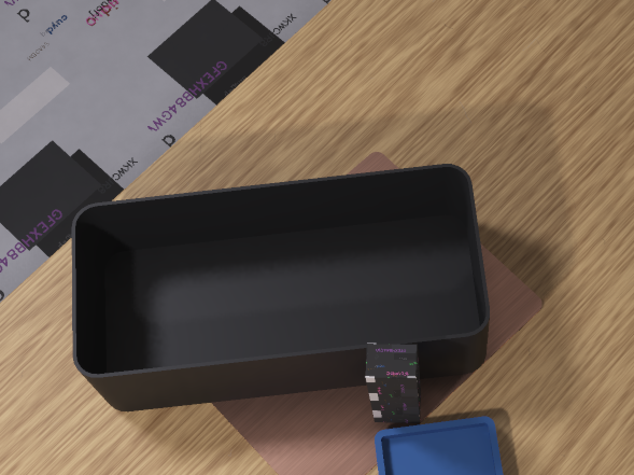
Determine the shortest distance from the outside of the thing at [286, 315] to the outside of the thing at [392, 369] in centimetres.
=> About 0.6 cm
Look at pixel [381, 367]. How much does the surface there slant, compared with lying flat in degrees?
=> About 0°
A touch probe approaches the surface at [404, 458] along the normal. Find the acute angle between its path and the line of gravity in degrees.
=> About 0°
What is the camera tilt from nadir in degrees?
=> About 25°
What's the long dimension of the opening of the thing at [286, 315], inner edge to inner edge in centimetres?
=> About 33.7 cm
